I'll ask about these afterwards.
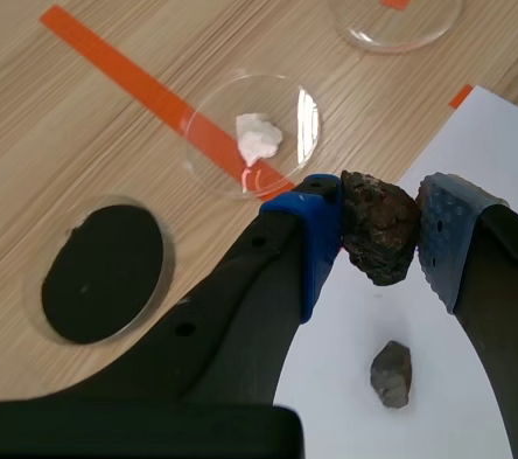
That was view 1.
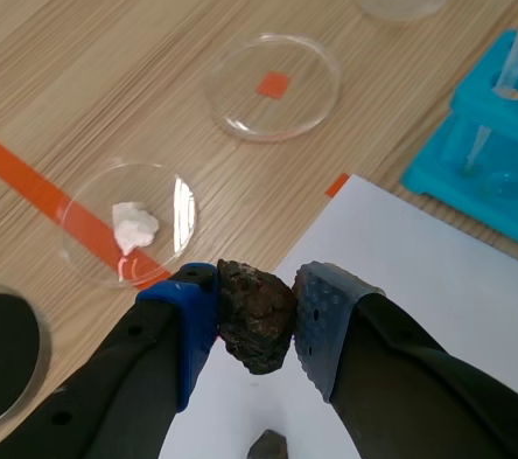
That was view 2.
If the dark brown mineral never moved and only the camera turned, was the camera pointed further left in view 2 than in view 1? no
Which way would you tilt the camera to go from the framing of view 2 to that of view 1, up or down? down
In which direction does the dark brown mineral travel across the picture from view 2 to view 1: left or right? right
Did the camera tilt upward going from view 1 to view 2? yes
